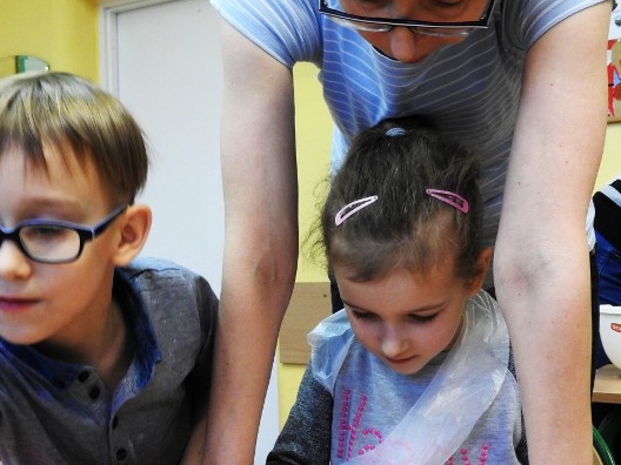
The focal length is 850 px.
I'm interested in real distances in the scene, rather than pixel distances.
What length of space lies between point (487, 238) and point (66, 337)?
0.60 metres

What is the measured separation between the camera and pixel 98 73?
3896 millimetres

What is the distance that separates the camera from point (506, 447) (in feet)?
3.59

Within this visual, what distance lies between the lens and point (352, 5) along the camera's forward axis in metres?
0.86

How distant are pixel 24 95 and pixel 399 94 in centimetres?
46

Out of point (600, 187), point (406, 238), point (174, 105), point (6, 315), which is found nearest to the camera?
point (6, 315)

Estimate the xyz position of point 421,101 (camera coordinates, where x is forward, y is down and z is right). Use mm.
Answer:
(1105, -167, 141)

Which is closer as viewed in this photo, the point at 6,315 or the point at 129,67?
the point at 6,315

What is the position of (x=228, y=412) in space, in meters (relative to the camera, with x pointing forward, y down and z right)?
(0.98, 0.21, -0.10)

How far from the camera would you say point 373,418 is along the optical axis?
118 cm

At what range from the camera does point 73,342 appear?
1.00 metres

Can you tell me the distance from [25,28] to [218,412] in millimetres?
3331

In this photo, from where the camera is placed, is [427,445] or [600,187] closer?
[427,445]

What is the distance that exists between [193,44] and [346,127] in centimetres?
255

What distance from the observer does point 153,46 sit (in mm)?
3789

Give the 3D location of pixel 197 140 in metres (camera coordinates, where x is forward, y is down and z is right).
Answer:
(3.67, -0.40, -0.49)

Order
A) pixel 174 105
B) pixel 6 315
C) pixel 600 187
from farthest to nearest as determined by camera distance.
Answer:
pixel 174 105
pixel 600 187
pixel 6 315

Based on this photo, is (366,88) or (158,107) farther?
(158,107)

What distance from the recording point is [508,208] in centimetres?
89

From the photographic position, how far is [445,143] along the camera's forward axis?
1102mm

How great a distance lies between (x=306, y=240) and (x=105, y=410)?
39 cm

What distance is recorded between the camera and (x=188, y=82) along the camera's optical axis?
3686 mm

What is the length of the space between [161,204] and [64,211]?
9.53 ft
